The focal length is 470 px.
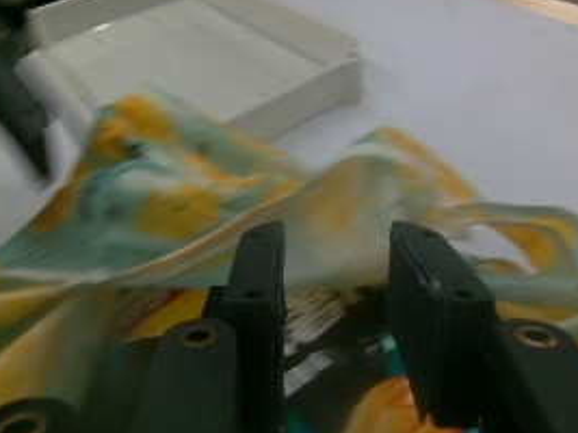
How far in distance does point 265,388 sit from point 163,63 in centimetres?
44.0

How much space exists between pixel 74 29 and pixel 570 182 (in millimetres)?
501

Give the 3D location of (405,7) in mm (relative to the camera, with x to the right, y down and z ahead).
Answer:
(119, -213, 484)

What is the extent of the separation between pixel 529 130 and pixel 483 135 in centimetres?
3.1

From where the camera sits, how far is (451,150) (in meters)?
0.323

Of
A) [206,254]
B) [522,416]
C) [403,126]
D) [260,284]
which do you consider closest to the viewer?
[522,416]

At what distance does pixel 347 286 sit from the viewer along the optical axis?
162mm

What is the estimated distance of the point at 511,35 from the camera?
419 mm

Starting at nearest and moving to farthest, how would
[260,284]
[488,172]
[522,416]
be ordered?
[522,416] → [260,284] → [488,172]

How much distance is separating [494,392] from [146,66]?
18.06 inches

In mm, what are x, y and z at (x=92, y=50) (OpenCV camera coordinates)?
(-205, -173, 497)

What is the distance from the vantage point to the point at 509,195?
0.940ft

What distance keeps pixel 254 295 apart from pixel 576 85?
1.239 feet

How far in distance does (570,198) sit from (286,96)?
0.195m

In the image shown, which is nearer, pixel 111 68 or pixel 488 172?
pixel 488 172

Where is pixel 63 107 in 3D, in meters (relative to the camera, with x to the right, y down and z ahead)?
(-0.193, -0.094, 0.408)

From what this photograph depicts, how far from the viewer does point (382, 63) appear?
412 mm

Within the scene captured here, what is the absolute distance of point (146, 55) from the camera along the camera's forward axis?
1.562 feet

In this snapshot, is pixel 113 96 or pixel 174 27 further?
pixel 174 27

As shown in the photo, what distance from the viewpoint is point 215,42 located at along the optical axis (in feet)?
1.558

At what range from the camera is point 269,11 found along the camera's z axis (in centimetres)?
45.1

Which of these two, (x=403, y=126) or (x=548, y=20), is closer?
(x=403, y=126)

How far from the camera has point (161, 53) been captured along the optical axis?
474 millimetres
